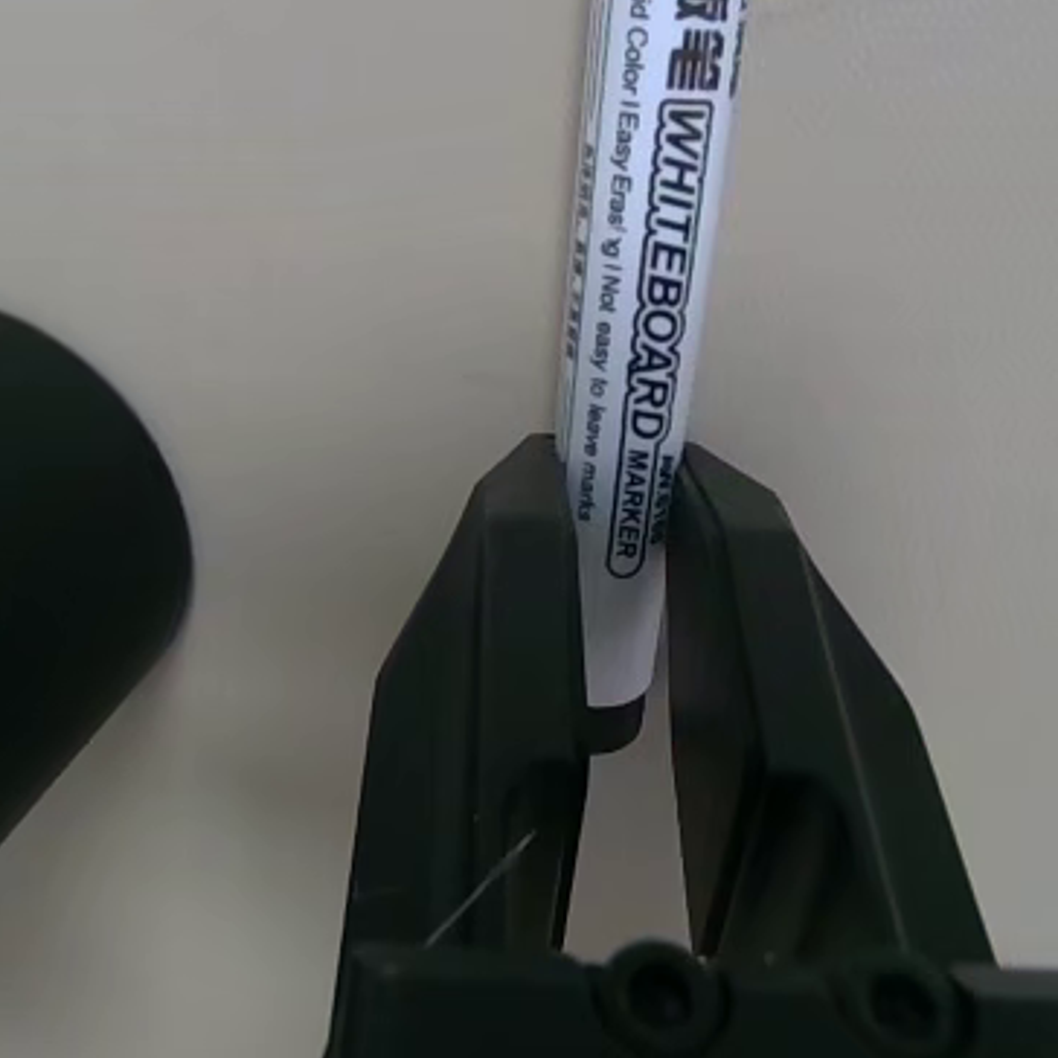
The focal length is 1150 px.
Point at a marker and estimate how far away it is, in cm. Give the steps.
Location: (661, 187)
Edges: (576, 202), (717, 218)
Apparent size = √((717 - 576)² + (218 - 202)²) = 142 px
True size ≈ 1.4 cm
Depth = focal length · true size / apparent size = 1150 · 1.4 / 142 = 11.3 cm
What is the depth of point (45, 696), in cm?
12.7
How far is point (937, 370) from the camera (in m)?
0.119
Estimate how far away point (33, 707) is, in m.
0.125
